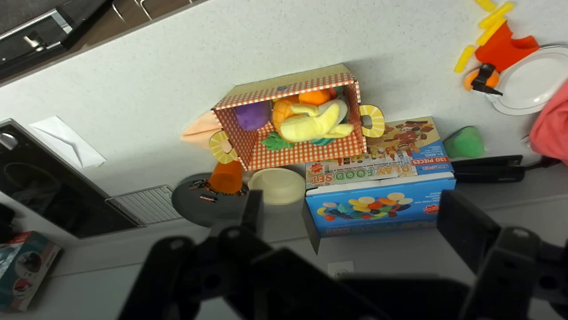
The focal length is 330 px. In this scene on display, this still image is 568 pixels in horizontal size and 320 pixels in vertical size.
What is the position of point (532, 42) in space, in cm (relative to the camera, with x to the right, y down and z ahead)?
(43.3, -20.7, 57.2)

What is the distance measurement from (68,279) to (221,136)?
94.7 cm

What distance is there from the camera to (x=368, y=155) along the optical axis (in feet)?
2.23

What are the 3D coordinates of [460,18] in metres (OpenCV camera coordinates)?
(0.300, -0.243, 0.557)

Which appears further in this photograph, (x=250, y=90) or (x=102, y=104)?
(x=102, y=104)

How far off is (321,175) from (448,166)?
0.24 meters

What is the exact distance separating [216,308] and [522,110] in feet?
2.89

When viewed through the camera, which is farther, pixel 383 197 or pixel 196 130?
pixel 196 130

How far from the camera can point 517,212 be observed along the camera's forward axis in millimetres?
760

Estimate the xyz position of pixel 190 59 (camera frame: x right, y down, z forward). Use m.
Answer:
(-0.185, -0.198, 0.639)

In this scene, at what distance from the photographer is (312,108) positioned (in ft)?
1.85

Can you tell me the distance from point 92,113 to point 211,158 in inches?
11.31

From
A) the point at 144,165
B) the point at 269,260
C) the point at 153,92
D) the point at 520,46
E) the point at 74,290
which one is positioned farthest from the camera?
the point at 74,290

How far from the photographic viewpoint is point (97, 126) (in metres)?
0.78

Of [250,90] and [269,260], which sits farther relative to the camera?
[250,90]

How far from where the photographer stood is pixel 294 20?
0.57m

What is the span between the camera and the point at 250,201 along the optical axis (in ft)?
0.46

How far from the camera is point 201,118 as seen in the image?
0.74m

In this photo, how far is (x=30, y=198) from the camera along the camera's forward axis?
101.4cm

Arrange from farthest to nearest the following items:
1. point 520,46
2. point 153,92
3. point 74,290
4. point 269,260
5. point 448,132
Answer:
point 74,290 > point 448,132 > point 153,92 > point 520,46 > point 269,260

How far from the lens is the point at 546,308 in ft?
2.11

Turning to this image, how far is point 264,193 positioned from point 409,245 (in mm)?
402

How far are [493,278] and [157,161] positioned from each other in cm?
87.2
